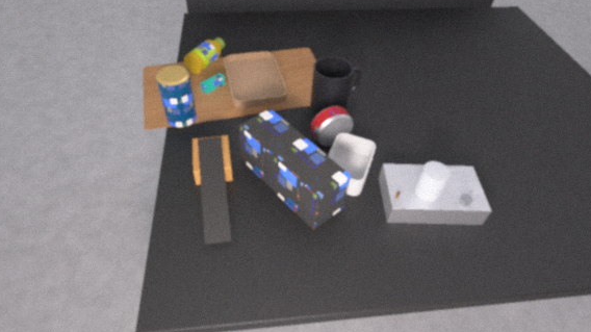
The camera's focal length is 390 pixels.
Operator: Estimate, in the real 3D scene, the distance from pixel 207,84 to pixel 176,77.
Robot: 6 in.
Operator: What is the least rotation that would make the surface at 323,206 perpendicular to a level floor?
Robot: 0 deg.
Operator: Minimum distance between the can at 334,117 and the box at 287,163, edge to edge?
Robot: 2 in.
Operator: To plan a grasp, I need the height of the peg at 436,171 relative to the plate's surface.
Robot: 2 in.
